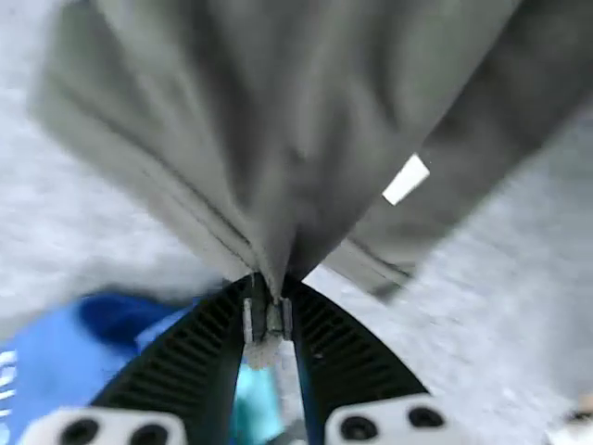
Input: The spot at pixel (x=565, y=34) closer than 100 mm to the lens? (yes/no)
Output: No
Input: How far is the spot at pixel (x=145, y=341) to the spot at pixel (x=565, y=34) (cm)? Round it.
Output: 20
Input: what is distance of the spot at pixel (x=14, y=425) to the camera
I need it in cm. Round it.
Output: 19
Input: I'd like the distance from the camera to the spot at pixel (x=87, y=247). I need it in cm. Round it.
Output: 20
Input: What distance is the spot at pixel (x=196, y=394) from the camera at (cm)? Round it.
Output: 8
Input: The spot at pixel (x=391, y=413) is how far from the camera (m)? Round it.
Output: 0.07
